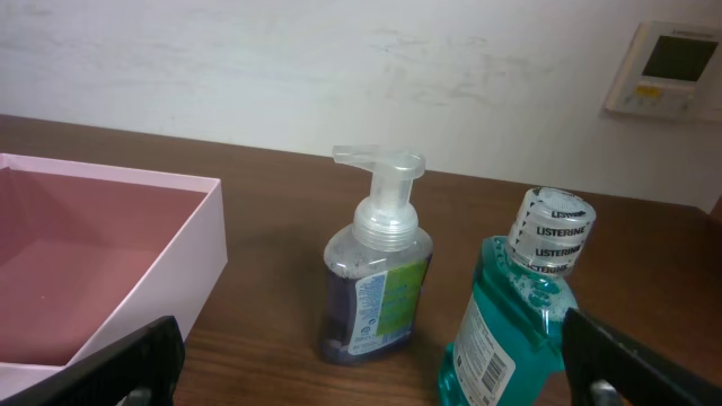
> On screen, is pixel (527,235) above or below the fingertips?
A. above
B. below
A
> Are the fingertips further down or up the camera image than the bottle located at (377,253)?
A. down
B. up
A
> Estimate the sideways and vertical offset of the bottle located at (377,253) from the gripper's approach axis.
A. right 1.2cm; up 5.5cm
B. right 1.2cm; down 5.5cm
B
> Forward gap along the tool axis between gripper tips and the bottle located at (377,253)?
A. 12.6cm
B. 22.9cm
A
